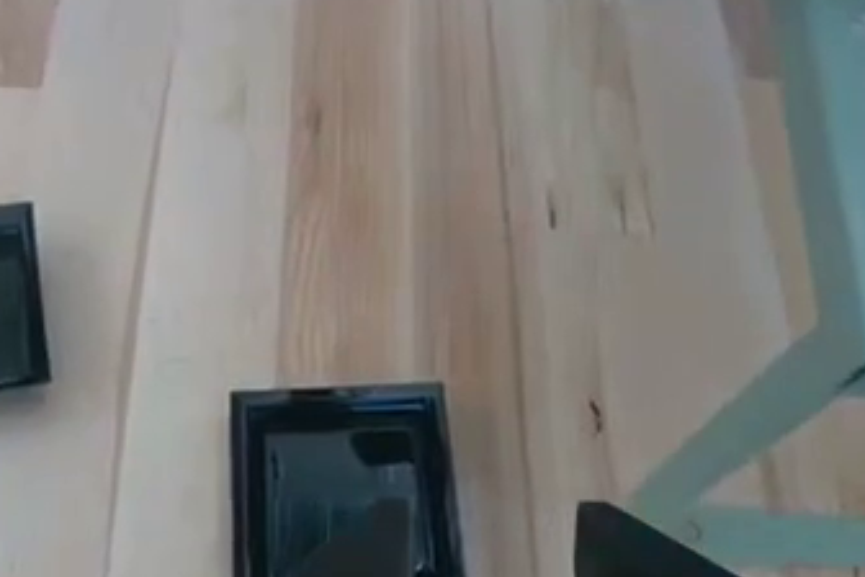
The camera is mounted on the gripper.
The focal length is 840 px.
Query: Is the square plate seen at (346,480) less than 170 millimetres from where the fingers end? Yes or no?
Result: yes
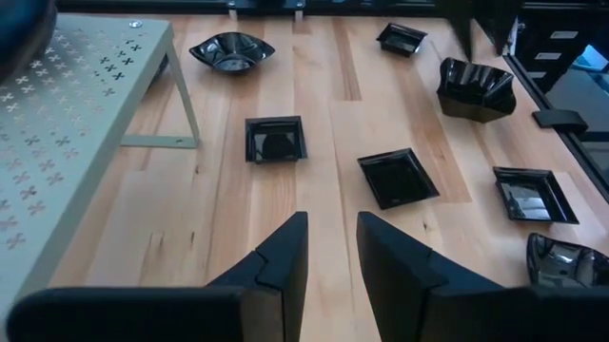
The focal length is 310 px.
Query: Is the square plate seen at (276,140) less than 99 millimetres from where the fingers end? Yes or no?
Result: no
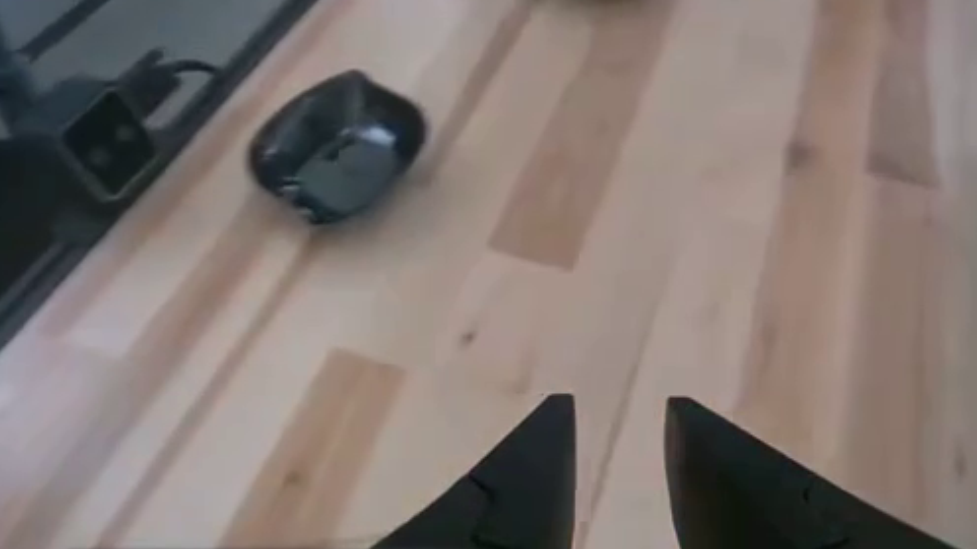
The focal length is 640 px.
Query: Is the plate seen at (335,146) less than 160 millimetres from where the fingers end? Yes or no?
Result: no
